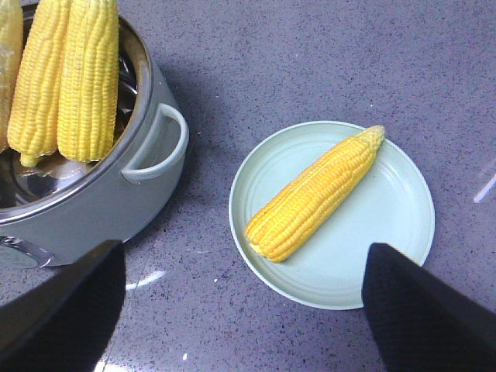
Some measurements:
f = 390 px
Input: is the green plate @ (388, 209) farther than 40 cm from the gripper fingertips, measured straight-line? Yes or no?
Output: No.
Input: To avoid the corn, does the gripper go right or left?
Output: Left.
